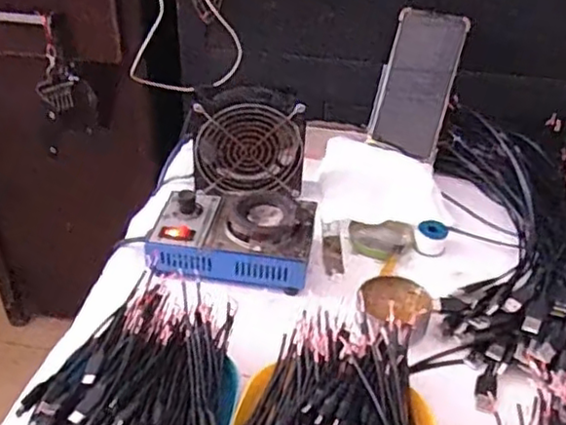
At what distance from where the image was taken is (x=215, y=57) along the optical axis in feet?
2.731

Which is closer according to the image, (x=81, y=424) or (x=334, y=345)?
(x=81, y=424)

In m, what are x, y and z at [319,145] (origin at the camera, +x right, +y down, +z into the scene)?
(0.043, -0.080, 0.786)

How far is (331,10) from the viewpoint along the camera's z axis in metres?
0.795

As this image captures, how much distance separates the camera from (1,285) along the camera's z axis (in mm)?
1222

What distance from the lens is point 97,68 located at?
870 millimetres

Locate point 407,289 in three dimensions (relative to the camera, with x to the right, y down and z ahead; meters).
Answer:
(0.110, 0.068, 0.581)

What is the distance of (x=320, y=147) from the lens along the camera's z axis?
784 millimetres

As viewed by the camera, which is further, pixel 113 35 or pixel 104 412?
pixel 113 35

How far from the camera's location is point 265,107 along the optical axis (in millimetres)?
685

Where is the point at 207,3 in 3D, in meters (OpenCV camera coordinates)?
(-0.093, -0.255, 0.798)

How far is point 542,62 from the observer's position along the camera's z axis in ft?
2.552

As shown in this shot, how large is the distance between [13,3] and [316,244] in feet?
1.700

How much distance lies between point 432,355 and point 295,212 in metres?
0.173

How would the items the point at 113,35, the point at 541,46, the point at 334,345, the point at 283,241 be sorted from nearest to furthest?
the point at 334,345
the point at 283,241
the point at 541,46
the point at 113,35

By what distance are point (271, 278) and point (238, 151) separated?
0.539 feet

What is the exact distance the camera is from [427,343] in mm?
555

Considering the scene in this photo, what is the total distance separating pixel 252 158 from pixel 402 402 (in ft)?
1.053

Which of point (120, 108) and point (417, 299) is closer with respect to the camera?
point (417, 299)

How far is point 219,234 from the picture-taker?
0.602 meters

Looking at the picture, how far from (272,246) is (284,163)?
0.143 meters

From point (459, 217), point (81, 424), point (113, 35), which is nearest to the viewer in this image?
point (81, 424)

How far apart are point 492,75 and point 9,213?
786 millimetres
